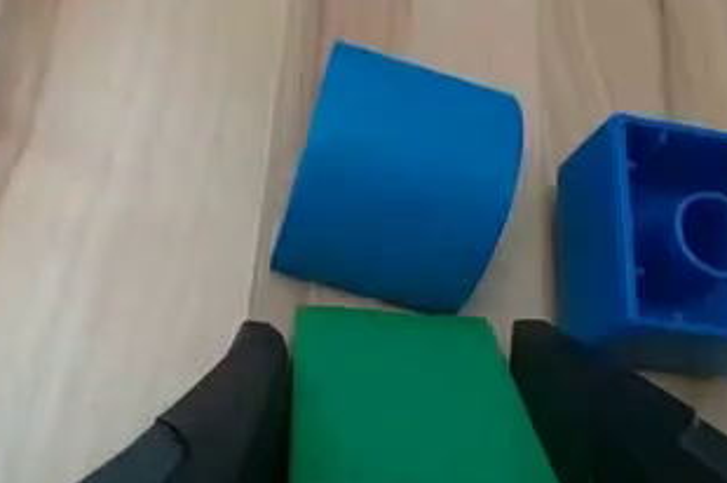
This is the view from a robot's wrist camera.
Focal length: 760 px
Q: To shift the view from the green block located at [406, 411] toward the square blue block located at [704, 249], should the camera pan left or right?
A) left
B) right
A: B) right
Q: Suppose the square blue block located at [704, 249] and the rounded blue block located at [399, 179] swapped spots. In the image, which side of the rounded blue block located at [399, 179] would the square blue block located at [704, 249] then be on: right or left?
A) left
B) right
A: A) left
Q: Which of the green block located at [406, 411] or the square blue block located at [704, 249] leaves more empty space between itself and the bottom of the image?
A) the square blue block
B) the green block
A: A) the square blue block
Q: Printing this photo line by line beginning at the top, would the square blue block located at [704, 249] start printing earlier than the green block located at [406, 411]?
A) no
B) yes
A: B) yes
